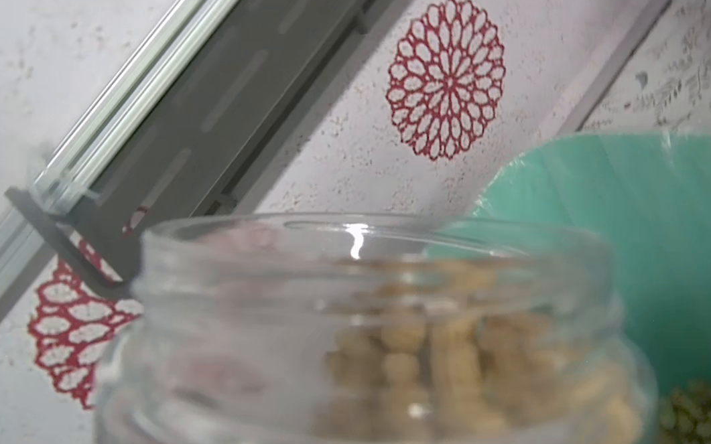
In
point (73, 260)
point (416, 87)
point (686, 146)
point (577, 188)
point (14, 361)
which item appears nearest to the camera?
point (686, 146)

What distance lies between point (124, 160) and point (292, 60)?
0.15 metres

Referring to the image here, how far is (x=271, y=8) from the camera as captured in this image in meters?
0.34

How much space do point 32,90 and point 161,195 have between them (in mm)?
118

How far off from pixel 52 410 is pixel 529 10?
2.026 feet

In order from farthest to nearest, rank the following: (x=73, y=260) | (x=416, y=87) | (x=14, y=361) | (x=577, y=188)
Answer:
(x=416, y=87), (x=14, y=361), (x=73, y=260), (x=577, y=188)

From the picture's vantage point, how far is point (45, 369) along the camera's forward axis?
15.66 inches

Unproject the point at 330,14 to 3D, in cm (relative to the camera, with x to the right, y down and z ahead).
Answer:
(-1.9, -14.5, 32.7)

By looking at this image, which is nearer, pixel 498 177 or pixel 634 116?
pixel 498 177

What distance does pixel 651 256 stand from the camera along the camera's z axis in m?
0.26

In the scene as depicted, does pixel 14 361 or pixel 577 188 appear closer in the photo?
pixel 577 188

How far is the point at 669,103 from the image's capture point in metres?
0.50

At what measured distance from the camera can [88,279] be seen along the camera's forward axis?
0.970 ft

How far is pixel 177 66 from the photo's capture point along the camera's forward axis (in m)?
0.35

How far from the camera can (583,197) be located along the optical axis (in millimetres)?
249

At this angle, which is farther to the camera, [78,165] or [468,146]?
[468,146]

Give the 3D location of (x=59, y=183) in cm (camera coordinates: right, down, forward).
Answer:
(-21.8, -2.8, 34.6)

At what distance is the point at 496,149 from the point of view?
1.865ft

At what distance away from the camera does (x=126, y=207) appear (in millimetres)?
342

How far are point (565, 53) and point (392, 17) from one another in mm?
266

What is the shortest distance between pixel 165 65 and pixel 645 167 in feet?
1.09

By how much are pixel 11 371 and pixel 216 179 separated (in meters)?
0.23

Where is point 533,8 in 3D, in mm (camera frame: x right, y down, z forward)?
(215, -244, 517)
